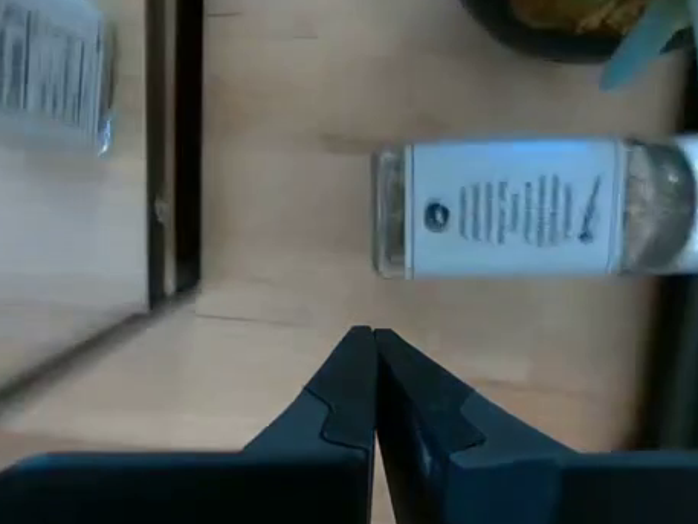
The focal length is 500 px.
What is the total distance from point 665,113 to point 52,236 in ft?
0.839

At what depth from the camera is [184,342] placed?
214mm

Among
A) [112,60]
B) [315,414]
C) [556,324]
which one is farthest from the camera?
[556,324]

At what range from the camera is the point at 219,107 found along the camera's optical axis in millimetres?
199

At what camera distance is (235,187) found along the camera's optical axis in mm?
204

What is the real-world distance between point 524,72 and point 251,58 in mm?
109

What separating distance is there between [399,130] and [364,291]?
6.8 cm

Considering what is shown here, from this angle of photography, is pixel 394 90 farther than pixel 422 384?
Yes

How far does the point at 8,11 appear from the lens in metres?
0.135

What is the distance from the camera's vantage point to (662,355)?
0.210m

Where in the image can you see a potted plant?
[623, 17]

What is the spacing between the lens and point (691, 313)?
0.199m

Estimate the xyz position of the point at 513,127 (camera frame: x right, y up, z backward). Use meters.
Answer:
(0.065, 0.053, -0.200)

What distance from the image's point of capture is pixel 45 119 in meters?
0.158

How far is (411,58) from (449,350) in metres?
0.122

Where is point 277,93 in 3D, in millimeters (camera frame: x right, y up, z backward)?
(-29, 68, -199)

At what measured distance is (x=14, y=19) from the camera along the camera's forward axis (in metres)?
0.137

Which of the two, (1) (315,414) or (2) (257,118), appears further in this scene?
(2) (257,118)
